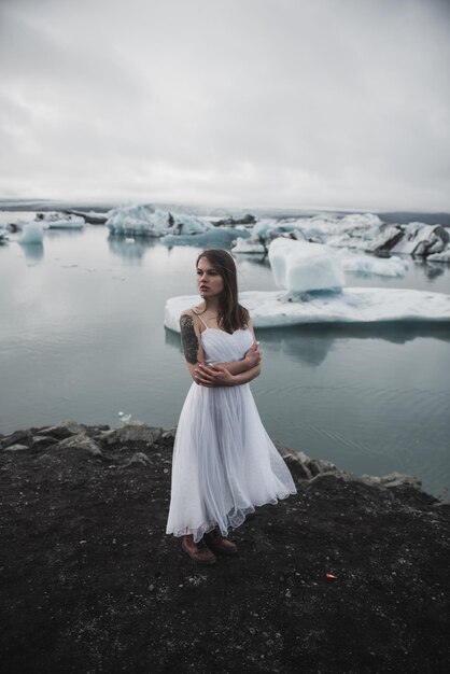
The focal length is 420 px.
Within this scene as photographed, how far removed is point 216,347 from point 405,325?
32.4 feet

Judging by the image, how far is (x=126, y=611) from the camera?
2.03 meters

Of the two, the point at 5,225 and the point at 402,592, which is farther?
the point at 5,225

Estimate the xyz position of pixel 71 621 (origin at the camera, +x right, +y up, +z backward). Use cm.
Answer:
(-72, -133, -195)

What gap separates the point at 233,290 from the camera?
7.16 ft

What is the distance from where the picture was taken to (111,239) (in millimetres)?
36375

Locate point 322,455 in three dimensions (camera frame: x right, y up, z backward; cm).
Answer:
(113, -139, -487)

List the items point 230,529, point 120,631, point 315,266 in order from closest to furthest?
point 120,631 < point 230,529 < point 315,266

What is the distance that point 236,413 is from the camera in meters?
2.26

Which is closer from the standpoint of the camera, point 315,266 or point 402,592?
point 402,592

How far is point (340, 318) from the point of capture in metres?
10.2

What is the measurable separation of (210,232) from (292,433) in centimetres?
3072

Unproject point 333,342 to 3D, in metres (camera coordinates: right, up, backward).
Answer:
(2.38, -0.13, -9.21)

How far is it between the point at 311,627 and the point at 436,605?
0.70 meters

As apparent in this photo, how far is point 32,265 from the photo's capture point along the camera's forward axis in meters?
19.6

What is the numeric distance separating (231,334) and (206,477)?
2.51 feet

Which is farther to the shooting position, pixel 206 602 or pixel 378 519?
pixel 378 519

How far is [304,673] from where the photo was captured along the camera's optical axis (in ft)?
5.75

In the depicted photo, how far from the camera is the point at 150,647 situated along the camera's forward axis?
6.06 feet

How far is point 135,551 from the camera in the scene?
8.04ft

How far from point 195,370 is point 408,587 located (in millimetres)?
1665

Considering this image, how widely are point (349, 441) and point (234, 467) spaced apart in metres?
3.36

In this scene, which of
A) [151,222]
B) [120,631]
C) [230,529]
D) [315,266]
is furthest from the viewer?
[151,222]
